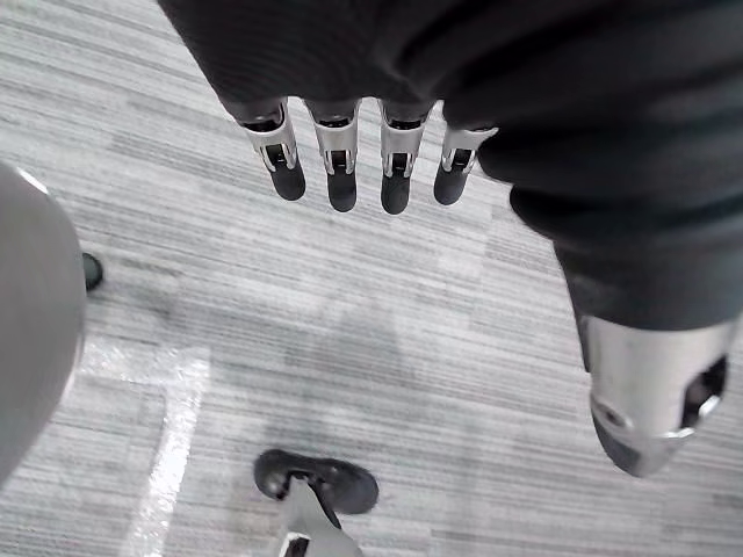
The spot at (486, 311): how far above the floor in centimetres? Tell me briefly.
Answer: It's 0.0 cm up.
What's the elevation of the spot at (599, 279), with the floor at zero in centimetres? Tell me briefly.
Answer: It's 51.1 cm up.
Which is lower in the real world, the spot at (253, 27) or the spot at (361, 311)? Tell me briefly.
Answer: It's the spot at (361, 311).
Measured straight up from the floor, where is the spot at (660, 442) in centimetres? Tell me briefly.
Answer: It's 48.9 cm up.
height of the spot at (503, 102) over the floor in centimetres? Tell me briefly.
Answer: Its height is 52.1 cm.
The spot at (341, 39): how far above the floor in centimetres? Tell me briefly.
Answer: Its height is 51.3 cm.
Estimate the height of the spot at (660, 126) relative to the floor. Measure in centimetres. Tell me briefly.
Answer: It's 53.5 cm up.
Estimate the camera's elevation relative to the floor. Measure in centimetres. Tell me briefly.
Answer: The camera is at 57.4 cm.
